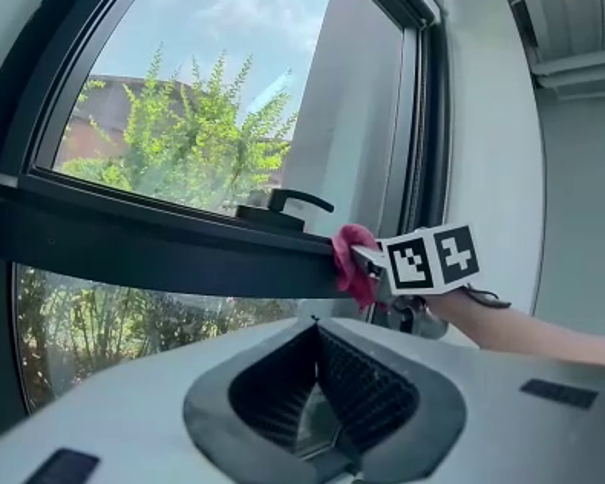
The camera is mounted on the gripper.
- Point x=386, y=71 — depth? No need to be exact. Tell me briefly.
- Estimated at 554 millimetres.
- Given 280 millimetres, is point x=411, y=232 nearer the camera than that? Yes or no?
- no
- Which one is farther, camera-wise: point x=443, y=239 or point x=294, y=2? Tell me briefly.
- Point x=294, y=2, it's more distant.
- At what distance from the camera does point x=184, y=23 appear? No need to be exact. Tell me briefly.
- 258 millimetres.
- 600 millimetres: is point x=290, y=95 farther than that from the camera? Yes or no?
- no
- At what distance from the camera does point x=481, y=81 appear? No need to be exact. Tell me briefly.
- The depth is 412 millimetres.
